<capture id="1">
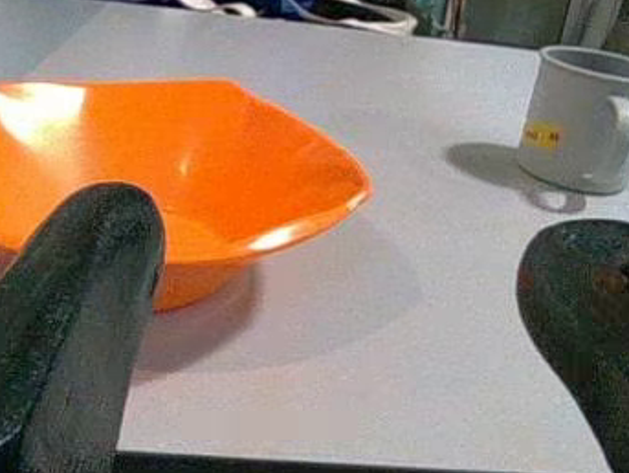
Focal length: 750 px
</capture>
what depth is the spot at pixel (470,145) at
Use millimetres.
541 millimeters.

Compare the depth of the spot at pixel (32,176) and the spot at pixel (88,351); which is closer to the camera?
The spot at pixel (88,351).

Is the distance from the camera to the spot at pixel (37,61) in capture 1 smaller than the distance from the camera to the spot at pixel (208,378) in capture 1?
No.

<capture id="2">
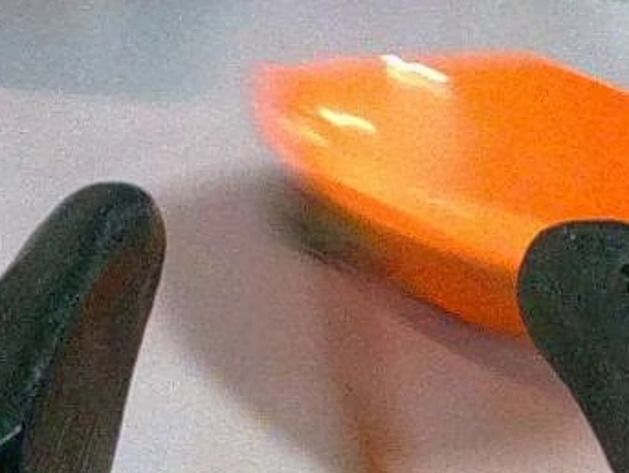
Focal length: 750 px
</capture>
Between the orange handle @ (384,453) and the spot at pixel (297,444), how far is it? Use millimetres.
24 millimeters.

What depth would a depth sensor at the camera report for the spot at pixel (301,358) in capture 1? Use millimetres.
291 millimeters.

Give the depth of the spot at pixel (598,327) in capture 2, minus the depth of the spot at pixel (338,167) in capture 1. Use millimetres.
-236 millimeters.

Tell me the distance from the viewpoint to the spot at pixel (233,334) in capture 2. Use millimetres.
251 millimeters.

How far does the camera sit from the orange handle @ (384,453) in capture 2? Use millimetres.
213 millimeters.

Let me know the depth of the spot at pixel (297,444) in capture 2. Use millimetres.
214 millimeters.

